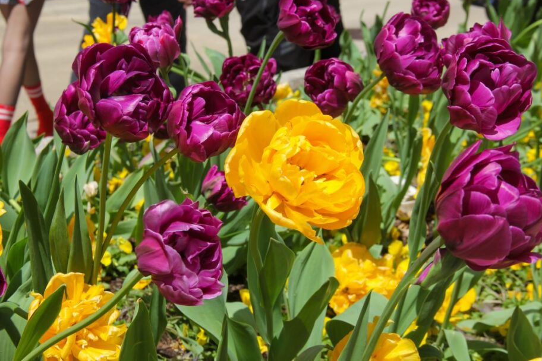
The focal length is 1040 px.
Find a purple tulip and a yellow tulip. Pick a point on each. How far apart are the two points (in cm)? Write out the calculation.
Purple tulip: at (491, 209), depth ~ 70.1 cm
Yellow tulip: at (299, 167), depth ~ 74.5 cm
Gap in the image plane ~ 13.3 cm
Depth gap = 74.5 - 70.1 = 4.4 cm
Straight-line distance = sqrt(gap in the image plane**2 + depth gap**2) = sqrt(13.3**2 + 4.4**2) = 14.0 cm
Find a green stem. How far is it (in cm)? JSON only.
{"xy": [101, 208], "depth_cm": 82.8}
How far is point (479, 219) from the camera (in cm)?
70.2
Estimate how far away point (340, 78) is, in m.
0.923
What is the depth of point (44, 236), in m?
0.839
